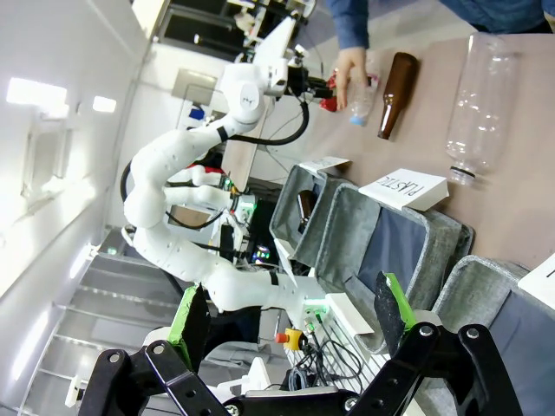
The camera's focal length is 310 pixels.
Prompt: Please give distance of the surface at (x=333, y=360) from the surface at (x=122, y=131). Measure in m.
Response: 5.173m

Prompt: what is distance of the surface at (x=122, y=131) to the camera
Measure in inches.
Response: 189.5in

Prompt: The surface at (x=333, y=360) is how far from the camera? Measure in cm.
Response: 88.4cm

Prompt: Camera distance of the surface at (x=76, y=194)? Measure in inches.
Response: 134.1in

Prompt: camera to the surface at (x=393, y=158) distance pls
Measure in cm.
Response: 63.0cm

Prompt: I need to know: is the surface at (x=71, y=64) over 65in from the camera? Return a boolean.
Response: true

